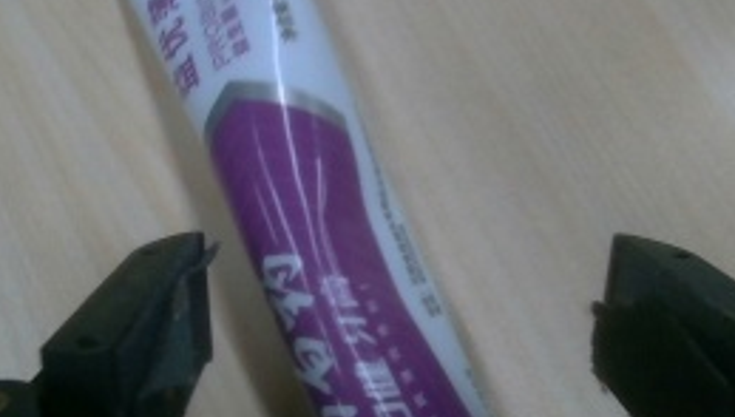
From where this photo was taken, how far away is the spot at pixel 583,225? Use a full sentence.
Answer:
The spot at pixel 583,225 appears at a camera distance of 0.149 m.
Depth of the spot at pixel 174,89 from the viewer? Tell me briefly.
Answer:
The depth of the spot at pixel 174,89 is 0.139 m.
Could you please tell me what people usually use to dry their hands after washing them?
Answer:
A towel.
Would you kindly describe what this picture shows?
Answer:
A shiny purple and white tube with printed writing lies on a pale wood-grain surface, with a dark gripper finger on each side of the view.
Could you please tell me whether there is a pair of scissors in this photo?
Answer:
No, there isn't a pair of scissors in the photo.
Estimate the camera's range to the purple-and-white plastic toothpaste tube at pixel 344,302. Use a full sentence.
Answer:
The z-distance from the camera to the purple-and-white plastic toothpaste tube at pixel 344,302 is 0.109 m.
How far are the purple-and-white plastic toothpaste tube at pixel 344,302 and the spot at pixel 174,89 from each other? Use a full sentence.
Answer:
The direct distance between the purple-and-white plastic toothpaste tube at pixel 344,302 and the spot at pixel 174,89 works out to 0.066 m.
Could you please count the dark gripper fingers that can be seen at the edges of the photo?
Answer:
There are two dark gripper fingers in view.
